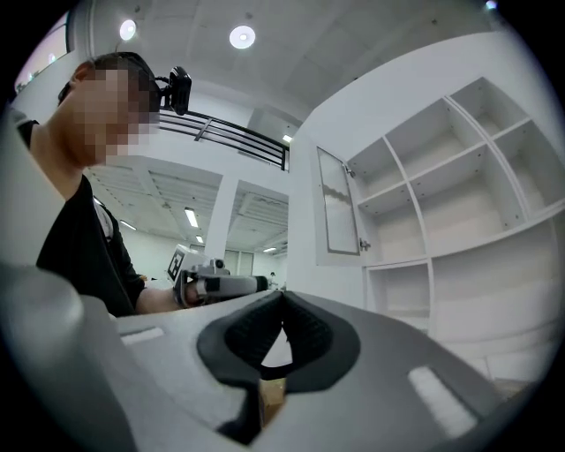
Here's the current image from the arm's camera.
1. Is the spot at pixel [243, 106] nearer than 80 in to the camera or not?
no
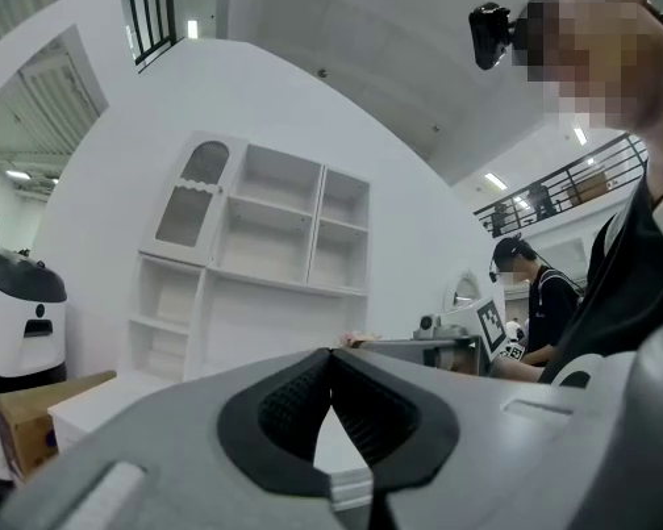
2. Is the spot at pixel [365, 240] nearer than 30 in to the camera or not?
no
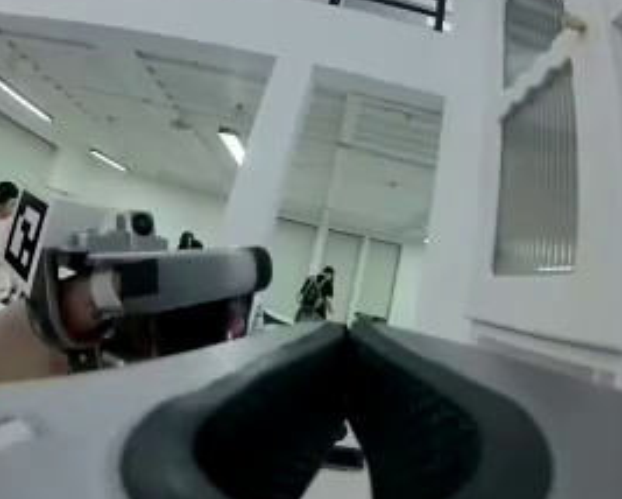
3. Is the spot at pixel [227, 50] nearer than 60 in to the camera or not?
no
